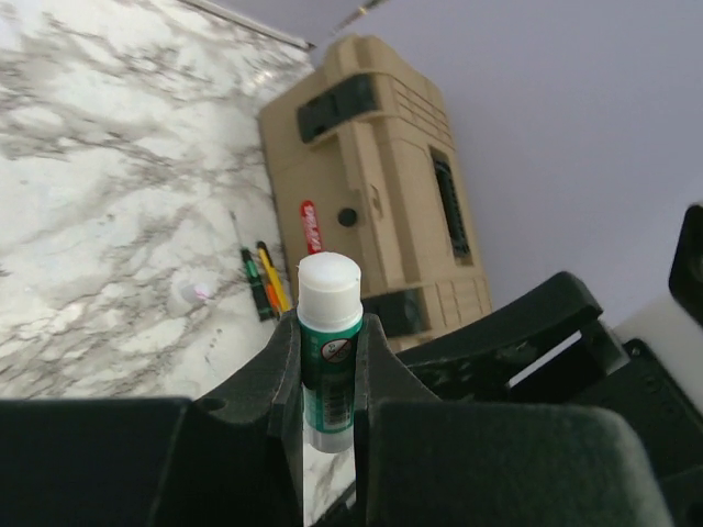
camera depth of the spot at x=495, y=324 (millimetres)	169
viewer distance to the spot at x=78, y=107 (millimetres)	422
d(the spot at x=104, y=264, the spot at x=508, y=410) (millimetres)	451
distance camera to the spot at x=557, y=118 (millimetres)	641
